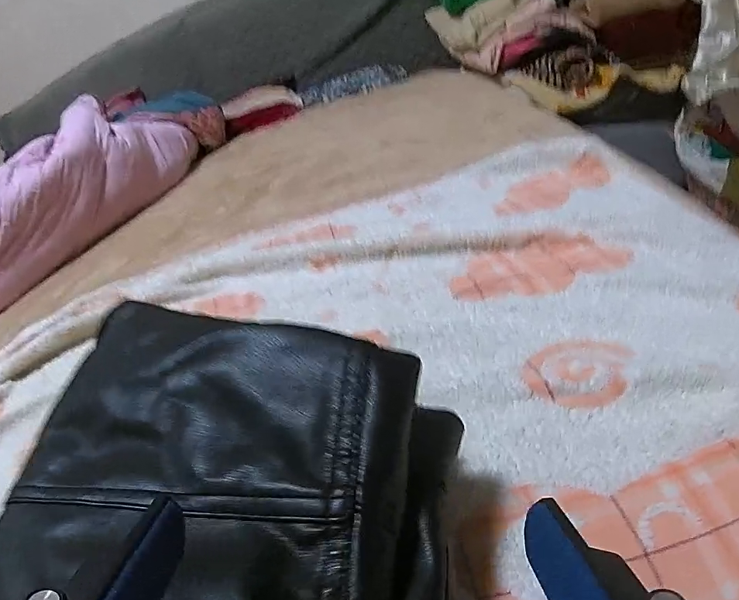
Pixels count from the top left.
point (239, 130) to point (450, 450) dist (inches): 60.2
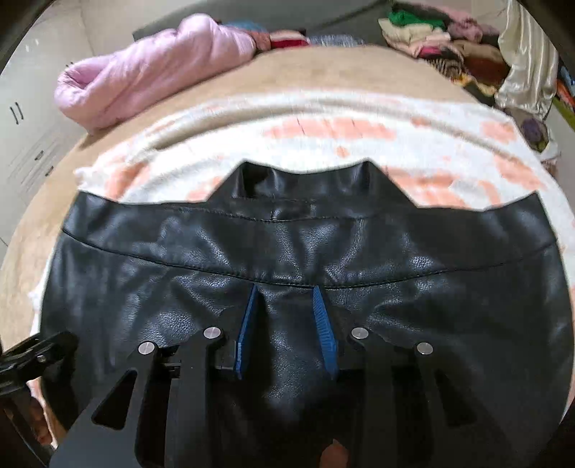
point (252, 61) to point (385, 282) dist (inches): 43.3
